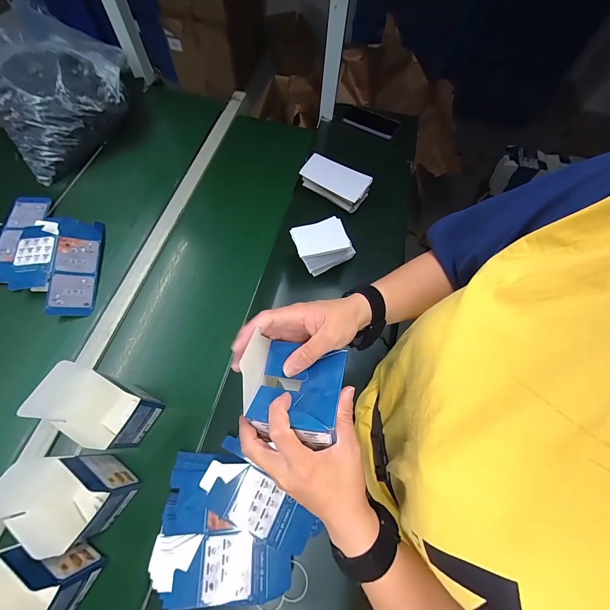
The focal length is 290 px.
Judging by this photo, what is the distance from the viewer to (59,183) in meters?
0.745

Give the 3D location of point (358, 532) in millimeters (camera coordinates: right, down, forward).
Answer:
(44, 189, 244)

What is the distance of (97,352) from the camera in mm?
572

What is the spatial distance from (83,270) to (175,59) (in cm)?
173.2

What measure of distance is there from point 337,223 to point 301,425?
0.463m

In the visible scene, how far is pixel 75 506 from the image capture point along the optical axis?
458mm

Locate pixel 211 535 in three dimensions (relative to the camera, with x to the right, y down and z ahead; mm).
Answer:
(-137, 335, 426)

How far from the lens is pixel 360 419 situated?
1.366 feet

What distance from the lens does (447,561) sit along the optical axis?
190mm

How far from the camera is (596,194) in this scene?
0.208 meters

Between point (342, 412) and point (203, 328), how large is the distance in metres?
0.446

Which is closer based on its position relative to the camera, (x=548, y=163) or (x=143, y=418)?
(x=143, y=418)

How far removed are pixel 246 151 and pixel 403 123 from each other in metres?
0.466

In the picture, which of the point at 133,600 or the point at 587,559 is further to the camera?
the point at 133,600

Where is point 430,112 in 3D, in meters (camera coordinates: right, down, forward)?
(0.506, -0.778, 1.185)

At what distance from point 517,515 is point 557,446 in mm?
46

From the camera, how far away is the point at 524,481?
6.75 inches

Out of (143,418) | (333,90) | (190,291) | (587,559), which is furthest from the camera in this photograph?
(333,90)

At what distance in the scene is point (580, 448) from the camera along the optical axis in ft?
0.526

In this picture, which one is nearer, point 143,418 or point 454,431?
point 454,431

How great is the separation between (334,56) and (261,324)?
38.19 inches

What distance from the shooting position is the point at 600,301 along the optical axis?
0.179 meters

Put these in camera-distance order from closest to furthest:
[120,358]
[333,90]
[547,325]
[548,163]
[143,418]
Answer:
[547,325]
[143,418]
[120,358]
[333,90]
[548,163]
